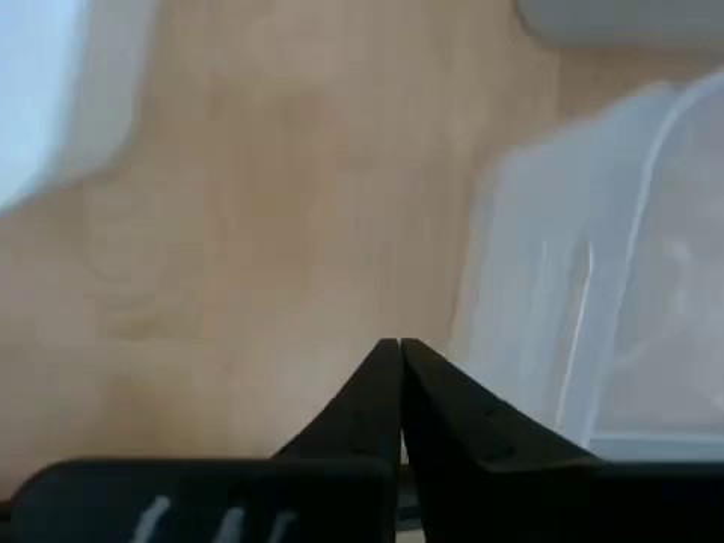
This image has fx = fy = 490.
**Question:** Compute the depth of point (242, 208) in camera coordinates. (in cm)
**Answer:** 18.5

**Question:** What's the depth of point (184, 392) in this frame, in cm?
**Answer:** 19.4

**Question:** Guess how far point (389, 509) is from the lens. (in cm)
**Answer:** 3.6

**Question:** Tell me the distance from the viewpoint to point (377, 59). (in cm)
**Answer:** 18.5

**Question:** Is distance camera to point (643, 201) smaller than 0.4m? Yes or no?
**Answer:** Yes.

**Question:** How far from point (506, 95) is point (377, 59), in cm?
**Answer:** 5.4

